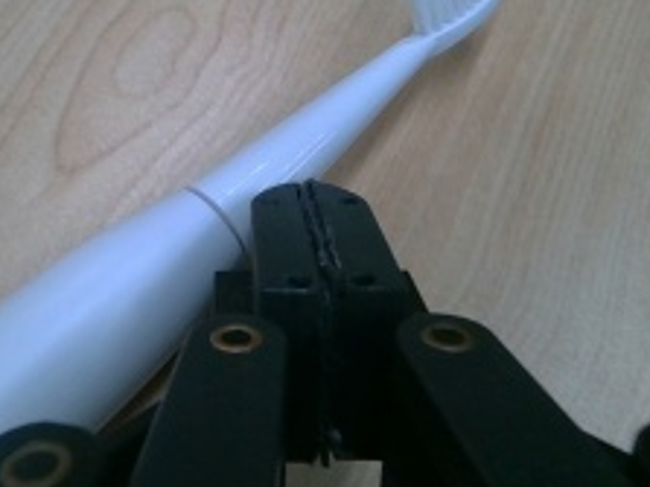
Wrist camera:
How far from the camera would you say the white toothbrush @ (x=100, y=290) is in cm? approximately 8.2 cm
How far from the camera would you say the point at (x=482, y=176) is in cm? approximately 13.4 cm
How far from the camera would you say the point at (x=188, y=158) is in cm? approximately 11.9 cm
